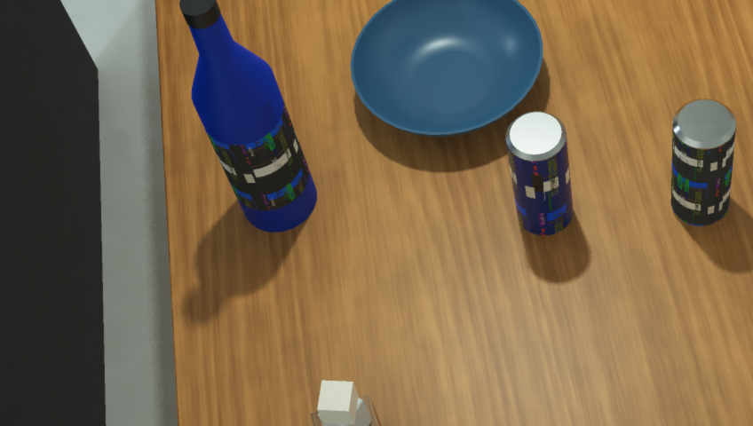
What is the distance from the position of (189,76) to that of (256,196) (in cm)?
23.8

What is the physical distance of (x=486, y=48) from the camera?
4.688ft

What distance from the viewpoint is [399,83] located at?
1.423 meters

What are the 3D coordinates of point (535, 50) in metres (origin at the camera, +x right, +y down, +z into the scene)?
(0.159, -0.162, 1.377)

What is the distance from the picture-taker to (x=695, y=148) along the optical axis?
117.5cm

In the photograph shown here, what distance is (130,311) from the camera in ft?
6.762

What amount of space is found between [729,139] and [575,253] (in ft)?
0.623

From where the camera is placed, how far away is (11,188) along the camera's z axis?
1.767 metres

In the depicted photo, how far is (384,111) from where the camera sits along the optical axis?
54.44 inches

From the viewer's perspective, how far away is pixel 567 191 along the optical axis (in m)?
1.260

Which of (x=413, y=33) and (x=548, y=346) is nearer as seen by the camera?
(x=548, y=346)

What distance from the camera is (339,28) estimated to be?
4.868 feet

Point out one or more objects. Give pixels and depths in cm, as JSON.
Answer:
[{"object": "can", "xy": [702, 161], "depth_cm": 118.8}, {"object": "bottle", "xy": [248, 124], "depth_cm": 121.0}]

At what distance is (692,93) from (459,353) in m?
0.358

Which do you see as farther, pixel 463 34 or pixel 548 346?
pixel 463 34

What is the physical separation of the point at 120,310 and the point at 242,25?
0.698 metres

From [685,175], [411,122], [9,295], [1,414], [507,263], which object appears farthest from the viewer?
[9,295]

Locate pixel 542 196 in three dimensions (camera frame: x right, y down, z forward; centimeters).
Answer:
(14.9, -1.5, 124.2)
